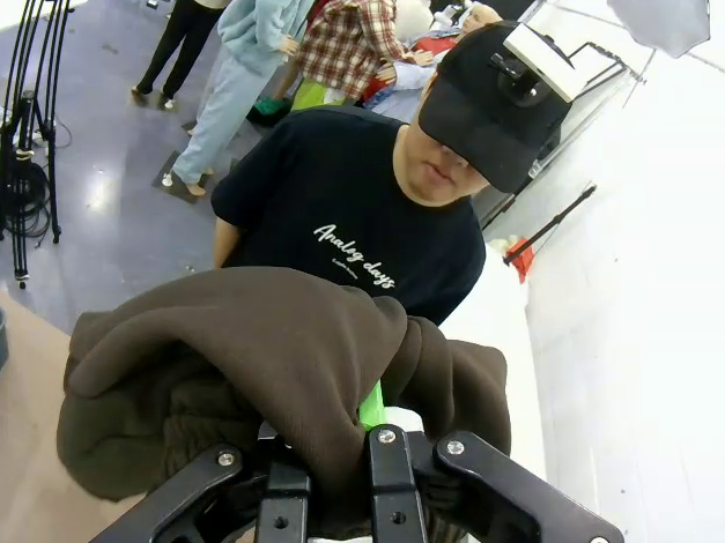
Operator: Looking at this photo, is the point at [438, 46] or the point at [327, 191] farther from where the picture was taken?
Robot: The point at [438, 46]
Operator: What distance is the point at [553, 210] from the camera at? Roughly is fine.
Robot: About 2.6 m
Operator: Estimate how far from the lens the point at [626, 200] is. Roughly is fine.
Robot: About 2.0 m
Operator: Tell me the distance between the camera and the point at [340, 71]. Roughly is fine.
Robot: About 1.9 m
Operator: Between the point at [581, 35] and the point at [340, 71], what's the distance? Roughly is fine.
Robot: About 2.9 m
